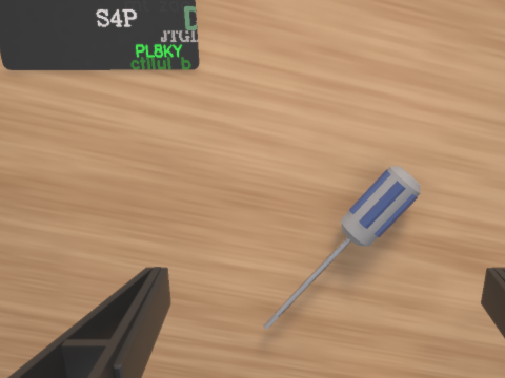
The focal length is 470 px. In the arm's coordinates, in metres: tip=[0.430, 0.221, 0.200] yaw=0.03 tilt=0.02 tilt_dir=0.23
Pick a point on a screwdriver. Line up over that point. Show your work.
Screwdriver: at (366, 221)
Going straight down, the gripper lands at: (300, 146)
Error right in the image: about 0.030 m
Error up in the image: about -0.031 m
Image right, in the arm's axes = (cos(yaw), sin(yaw)) = (cos(0.03), sin(0.03)) = (1.000, 0.030)
Image up, in the arm's axes = (-sin(yaw), cos(yaw)) = (-0.030, 1.000)
Move = error right * image right + error up * image up = 0.030 * (1.000, 0.030) + (-0.031) * (-0.030, 1.000) = (0.031, -0.030) m
New position = tip + move = (0.430, 0.221) + (0.031, -0.030) = (0.461, 0.191) m
Distance to move = sqrt(0.031^2 + (-0.030)^2) = 0.043 m
Already lined up (within 0.02 m)? 0.043 >= 0.02, so no
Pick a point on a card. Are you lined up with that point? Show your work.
Card: at (97, 35)
Going straight down, the gripper lands at: (300, 146)
Error right in the image: about -0.090 m
Error up in the image: about 0.050 m
Image right, in the arm's axes = (cos(yaw), sin(yaw)) = (cos(0.03), sin(0.03)) = (1.000, 0.030)
Image up, in the arm's axes = (-sin(yaw), cos(yaw)) = (-0.030, 1.000)
Move = error right * image right + error up * image up = -0.090 * (1.000, 0.030) + 0.050 * (-0.030, 1.000) = (-0.091, 0.047) m
New position = tip + move = (0.430, 0.221) + (-0.091, 0.047) = (0.339, 0.268) m
Distance to move = sqrt((-0.091)^2 + 0.047^2) = 0.102 m
Lined up (within 0.02 m)? 0.102 >= 0.02, so no
